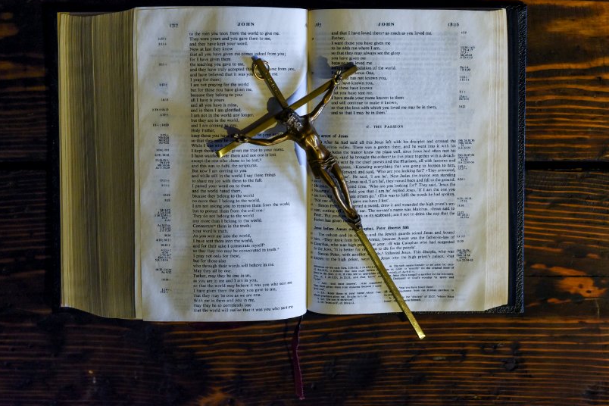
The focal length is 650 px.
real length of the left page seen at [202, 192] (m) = 0.213
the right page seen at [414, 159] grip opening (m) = 0.118
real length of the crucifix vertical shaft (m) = 0.215
